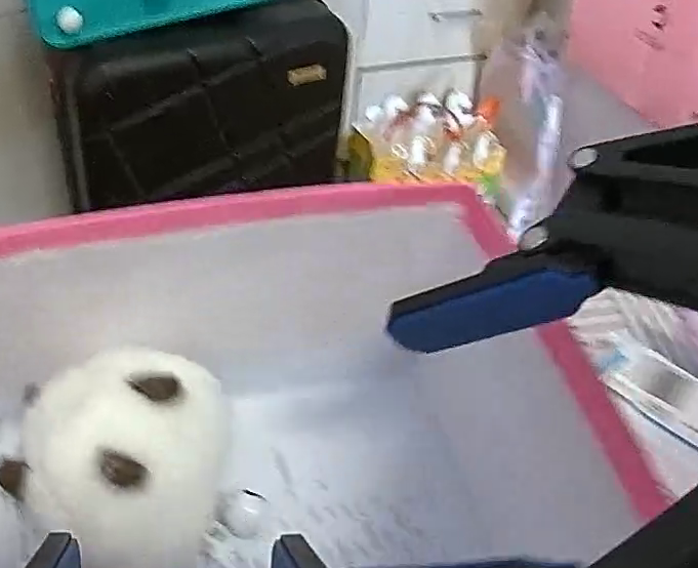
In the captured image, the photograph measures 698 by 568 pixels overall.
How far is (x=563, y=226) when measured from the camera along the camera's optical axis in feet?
0.58

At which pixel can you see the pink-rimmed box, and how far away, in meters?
(164,214), 0.246 meters

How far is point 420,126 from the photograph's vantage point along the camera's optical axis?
1.30m

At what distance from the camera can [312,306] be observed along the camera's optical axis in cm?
29.1

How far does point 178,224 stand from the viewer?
0.820 ft

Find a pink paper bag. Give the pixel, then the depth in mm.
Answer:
(661,14), 932 mm

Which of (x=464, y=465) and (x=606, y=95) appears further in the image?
(x=606, y=95)

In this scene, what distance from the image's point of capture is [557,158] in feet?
4.28

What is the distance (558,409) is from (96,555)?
155 mm

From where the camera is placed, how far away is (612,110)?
1.16 m

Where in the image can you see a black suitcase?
[200, 103]

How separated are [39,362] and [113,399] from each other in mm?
51

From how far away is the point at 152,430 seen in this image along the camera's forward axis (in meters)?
0.23

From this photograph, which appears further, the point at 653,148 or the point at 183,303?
the point at 183,303

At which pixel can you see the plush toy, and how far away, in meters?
(127, 451), 0.226 meters

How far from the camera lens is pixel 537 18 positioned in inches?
49.22

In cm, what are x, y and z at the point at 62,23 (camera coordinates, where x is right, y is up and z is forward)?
(-29.6, 29.1, 75.7)

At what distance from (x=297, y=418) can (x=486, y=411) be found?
0.08 m

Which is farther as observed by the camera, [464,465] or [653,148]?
[464,465]

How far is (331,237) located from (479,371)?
75 millimetres

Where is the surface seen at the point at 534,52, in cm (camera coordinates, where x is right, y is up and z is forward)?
(32.5, 38.9, 123.3)
